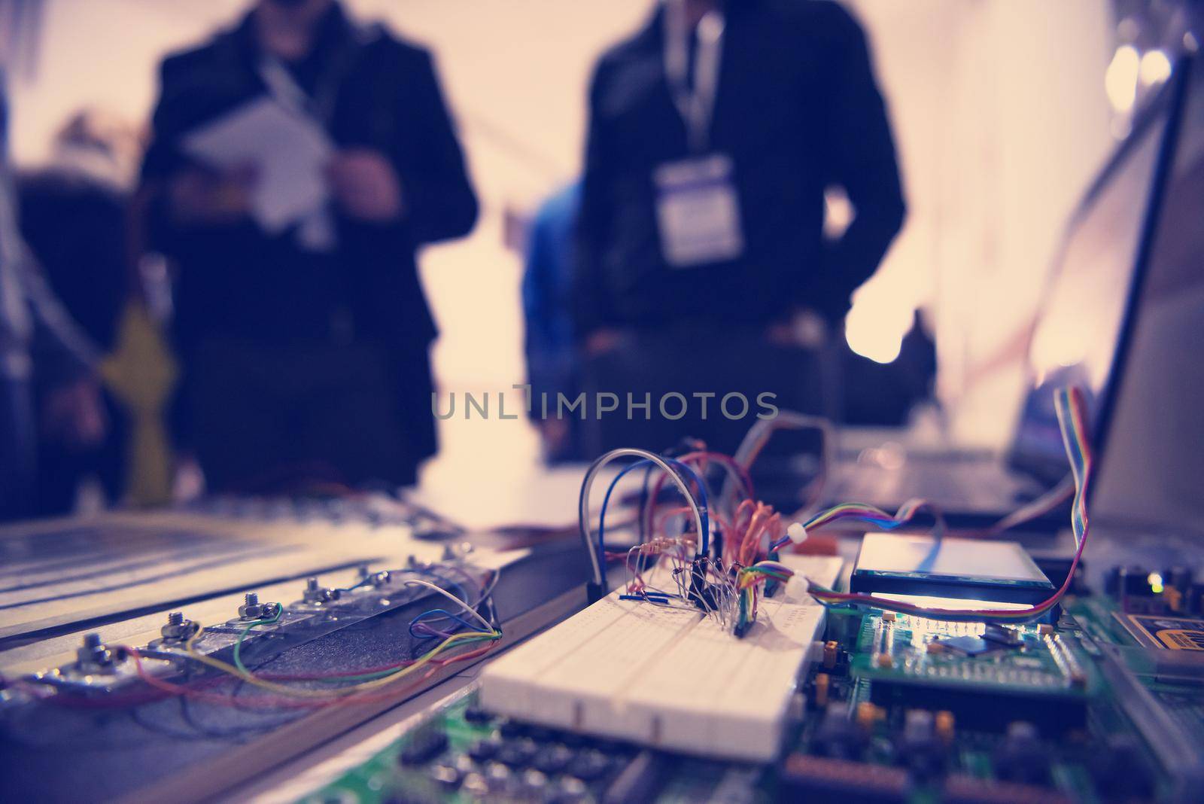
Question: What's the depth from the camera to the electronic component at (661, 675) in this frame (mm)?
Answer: Approx. 153 mm

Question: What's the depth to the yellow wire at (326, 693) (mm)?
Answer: Approx. 171 mm

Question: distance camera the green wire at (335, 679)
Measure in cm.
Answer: Approx. 17.7 cm

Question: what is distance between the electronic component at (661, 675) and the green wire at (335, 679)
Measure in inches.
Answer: Approx. 2.8 in

